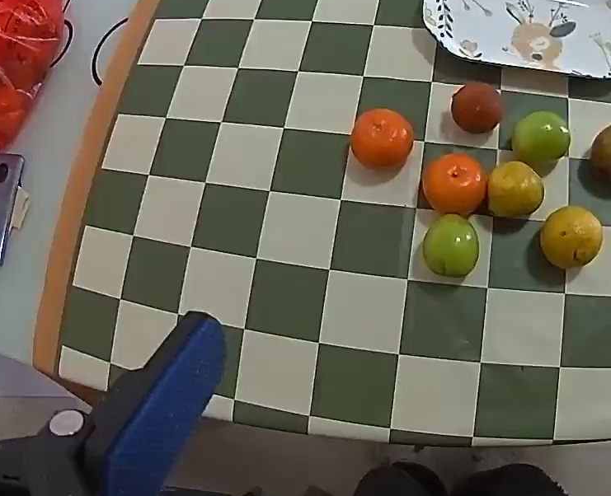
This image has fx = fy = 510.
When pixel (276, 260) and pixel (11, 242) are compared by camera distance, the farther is pixel (11, 242).
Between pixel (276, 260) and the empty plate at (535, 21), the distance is 0.424 m.
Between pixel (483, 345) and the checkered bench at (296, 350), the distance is 0.189 m.
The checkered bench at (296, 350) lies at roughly 0.518 m from the camera.
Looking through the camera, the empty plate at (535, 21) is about 0.527 m away.
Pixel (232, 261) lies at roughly 0.554 m from the camera.
